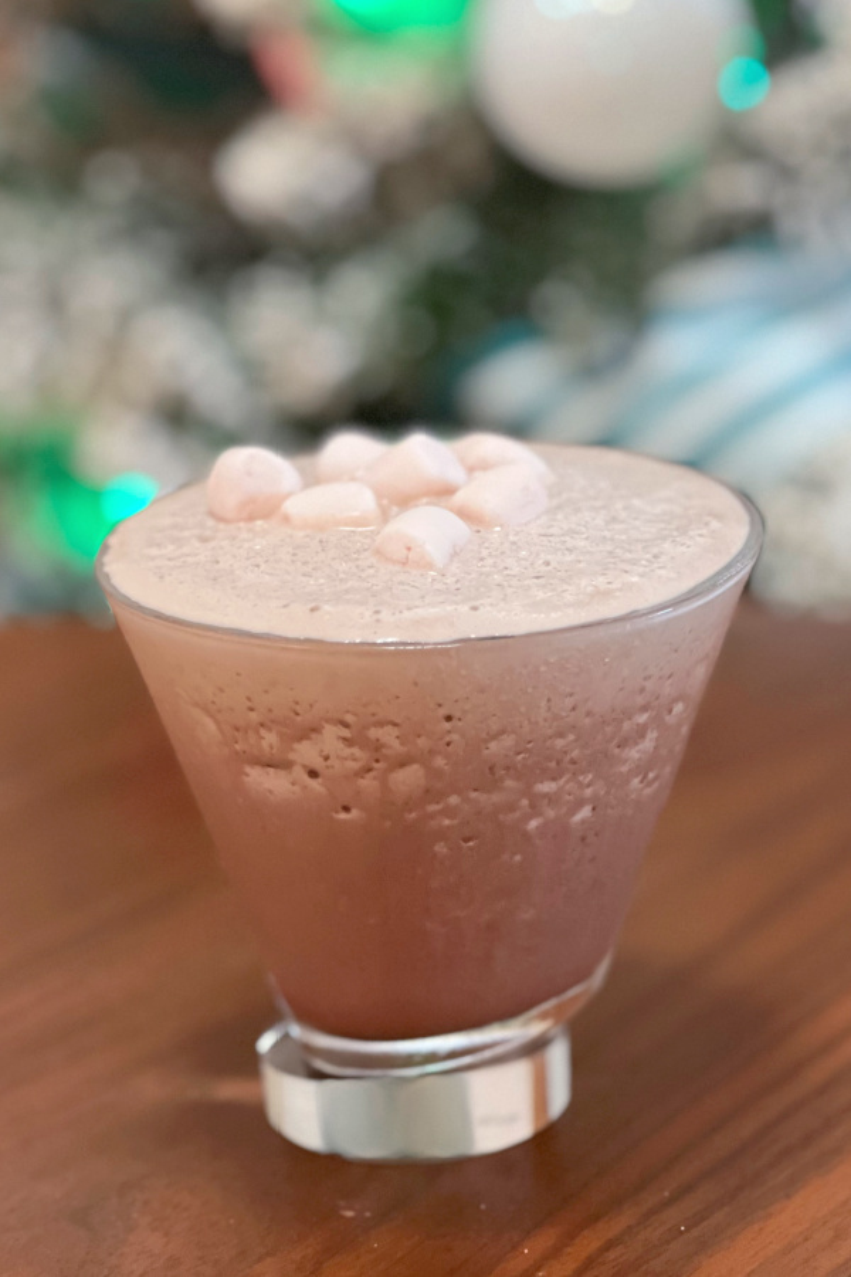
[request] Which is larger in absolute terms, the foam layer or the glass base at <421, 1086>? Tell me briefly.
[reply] The foam layer wins.
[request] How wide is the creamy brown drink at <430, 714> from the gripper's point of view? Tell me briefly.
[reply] Just about 0.108 m.
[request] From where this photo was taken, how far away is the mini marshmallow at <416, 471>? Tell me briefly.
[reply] Roughly 0.341 m.
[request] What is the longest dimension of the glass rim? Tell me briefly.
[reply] close to 0.096 m
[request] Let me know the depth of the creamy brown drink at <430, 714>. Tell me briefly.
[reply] The creamy brown drink at <430, 714> sits about 0.298 m away.
